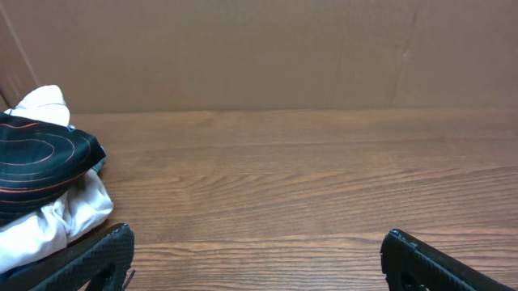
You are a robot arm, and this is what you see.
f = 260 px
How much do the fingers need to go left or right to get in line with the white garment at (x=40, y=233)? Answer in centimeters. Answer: 20 centimeters to the left.
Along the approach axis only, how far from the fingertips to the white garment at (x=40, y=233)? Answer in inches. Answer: Roughly 4 inches.
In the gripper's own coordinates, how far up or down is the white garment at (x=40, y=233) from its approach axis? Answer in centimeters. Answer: 10 centimeters down.
